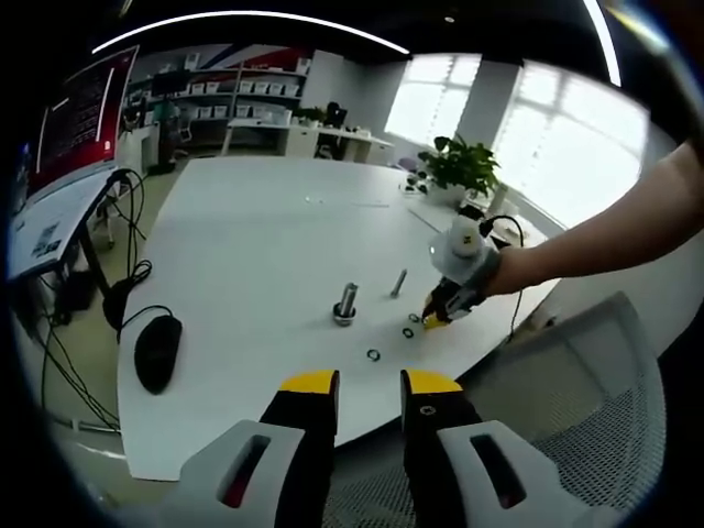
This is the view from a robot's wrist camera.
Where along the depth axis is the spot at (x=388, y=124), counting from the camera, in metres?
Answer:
4.02 m.
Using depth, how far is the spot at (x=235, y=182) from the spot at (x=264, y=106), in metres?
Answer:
5.02 m.
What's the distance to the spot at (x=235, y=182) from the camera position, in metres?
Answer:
0.66 m.
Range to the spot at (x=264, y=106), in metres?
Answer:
3.92 m.
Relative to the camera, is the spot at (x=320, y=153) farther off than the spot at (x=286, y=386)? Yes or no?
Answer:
Yes.
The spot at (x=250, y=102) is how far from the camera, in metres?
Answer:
3.74 m.
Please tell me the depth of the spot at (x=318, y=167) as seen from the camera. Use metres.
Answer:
1.00 m.
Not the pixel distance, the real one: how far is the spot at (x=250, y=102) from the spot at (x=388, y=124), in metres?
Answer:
3.17 m.
